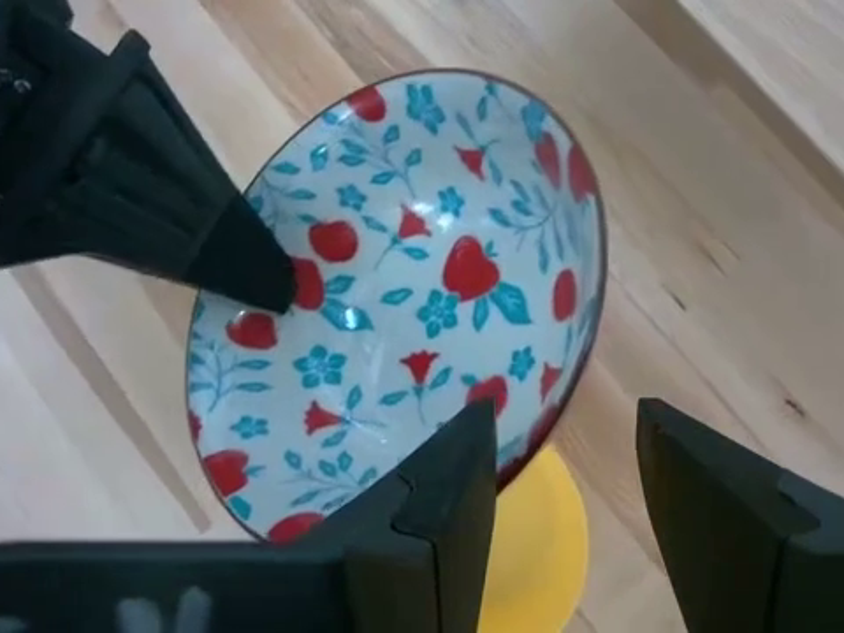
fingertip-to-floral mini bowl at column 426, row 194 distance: 0.091 metres
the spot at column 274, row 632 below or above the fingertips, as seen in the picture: below
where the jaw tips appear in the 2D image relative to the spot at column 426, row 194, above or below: below
